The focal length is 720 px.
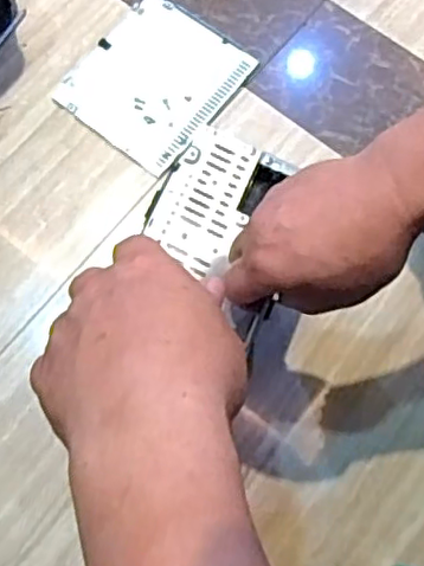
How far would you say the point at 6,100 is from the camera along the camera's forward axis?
2.531 feet

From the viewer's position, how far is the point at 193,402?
0.25m

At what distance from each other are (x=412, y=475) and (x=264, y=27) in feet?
1.60

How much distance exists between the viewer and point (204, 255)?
1.751ft

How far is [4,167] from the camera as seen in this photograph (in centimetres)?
75.3

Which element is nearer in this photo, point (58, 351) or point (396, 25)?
point (58, 351)

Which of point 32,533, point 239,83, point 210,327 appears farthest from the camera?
point 239,83

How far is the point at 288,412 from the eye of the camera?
27.50 inches

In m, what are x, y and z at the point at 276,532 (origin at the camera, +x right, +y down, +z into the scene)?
(0.054, 0.215, 0.676)

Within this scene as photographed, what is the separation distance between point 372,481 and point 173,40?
0.50m

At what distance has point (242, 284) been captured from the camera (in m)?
0.43

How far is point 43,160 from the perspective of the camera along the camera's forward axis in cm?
75.3

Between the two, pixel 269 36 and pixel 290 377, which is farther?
pixel 269 36

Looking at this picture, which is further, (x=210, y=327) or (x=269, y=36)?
(x=269, y=36)

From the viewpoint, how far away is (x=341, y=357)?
2.350 feet

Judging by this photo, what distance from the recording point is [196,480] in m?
0.23

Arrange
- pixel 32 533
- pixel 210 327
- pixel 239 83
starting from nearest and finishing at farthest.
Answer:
pixel 210 327 → pixel 32 533 → pixel 239 83

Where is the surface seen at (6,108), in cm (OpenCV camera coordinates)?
(-23.0, -19.5, 77.0)

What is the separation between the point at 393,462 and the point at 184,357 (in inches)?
19.05

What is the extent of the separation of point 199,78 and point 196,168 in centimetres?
27.5

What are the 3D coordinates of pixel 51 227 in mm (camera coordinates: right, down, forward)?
(-167, -58, 736)

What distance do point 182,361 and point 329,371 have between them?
0.47 m

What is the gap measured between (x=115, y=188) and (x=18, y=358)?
0.20 metres
